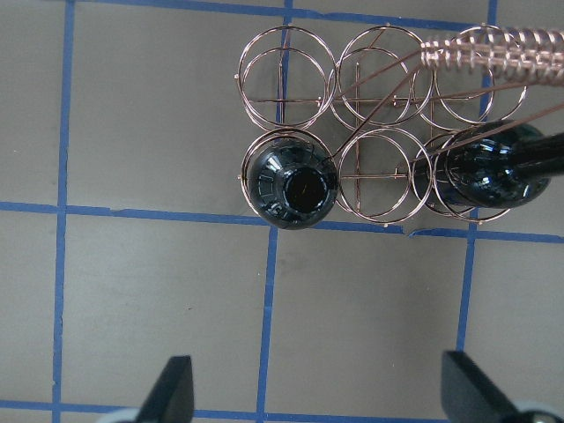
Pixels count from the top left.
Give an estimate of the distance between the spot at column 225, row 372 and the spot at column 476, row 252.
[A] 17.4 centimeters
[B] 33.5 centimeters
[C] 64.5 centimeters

[B]

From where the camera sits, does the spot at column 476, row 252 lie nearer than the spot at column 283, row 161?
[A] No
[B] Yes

[A]

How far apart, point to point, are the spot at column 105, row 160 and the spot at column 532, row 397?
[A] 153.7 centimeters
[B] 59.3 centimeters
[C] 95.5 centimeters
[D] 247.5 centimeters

[B]

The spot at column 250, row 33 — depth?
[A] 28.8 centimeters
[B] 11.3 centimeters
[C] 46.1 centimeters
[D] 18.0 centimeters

[C]

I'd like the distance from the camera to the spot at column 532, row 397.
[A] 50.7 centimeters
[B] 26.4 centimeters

[A]

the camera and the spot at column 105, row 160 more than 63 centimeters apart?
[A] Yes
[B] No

[B]

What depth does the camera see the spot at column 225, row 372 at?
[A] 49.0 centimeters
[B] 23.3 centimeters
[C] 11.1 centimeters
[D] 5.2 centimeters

[A]

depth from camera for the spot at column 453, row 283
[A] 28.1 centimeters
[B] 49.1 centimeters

[B]

